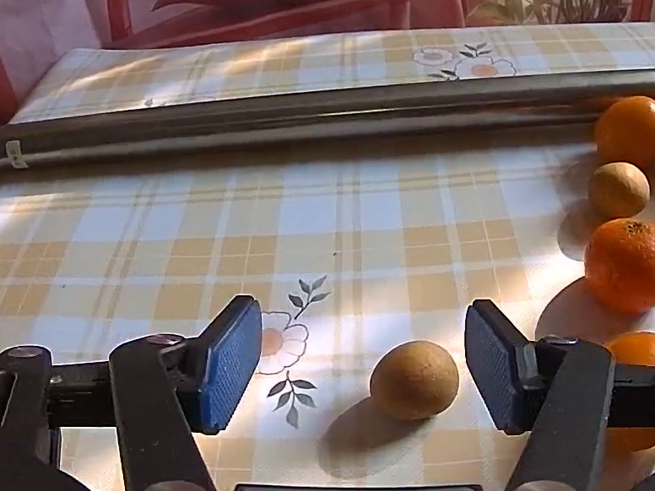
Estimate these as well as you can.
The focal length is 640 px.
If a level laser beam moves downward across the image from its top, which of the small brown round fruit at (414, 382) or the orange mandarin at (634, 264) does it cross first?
the orange mandarin
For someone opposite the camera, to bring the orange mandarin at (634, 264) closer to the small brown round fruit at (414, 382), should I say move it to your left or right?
right
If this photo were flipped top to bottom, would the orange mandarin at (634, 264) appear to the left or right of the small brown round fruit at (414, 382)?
right
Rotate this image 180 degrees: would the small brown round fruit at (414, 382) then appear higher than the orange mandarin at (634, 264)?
yes
